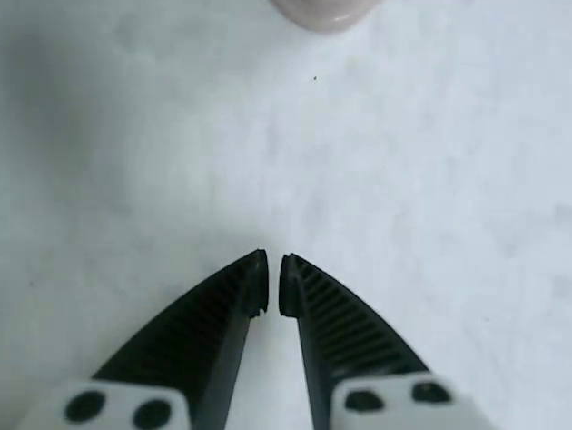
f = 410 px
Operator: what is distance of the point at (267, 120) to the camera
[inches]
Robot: 5.5 inches
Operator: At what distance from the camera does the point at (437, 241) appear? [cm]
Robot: 13.8 centimeters
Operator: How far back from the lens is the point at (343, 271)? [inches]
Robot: 5.4 inches
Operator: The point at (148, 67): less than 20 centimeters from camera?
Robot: yes
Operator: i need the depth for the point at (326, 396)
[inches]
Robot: 3.3 inches
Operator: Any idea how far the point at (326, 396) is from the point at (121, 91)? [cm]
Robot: 11.5 centimeters
